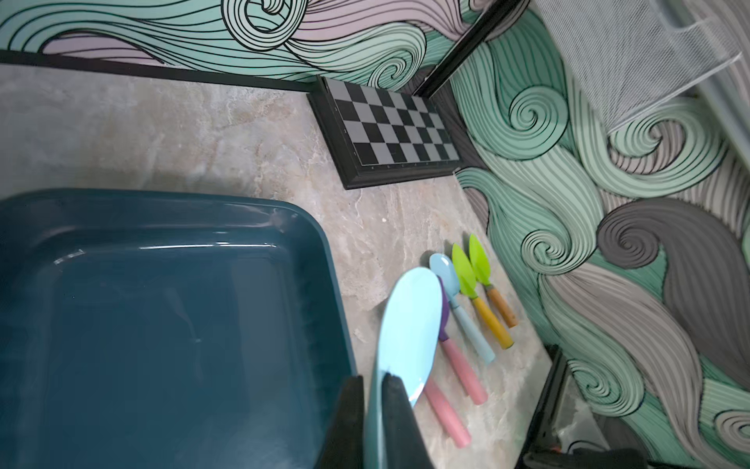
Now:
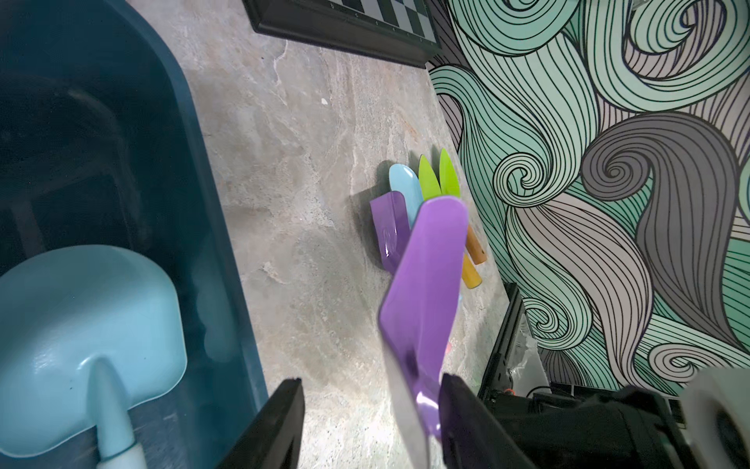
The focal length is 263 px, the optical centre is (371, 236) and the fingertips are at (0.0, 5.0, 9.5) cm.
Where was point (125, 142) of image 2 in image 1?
[292, 262]
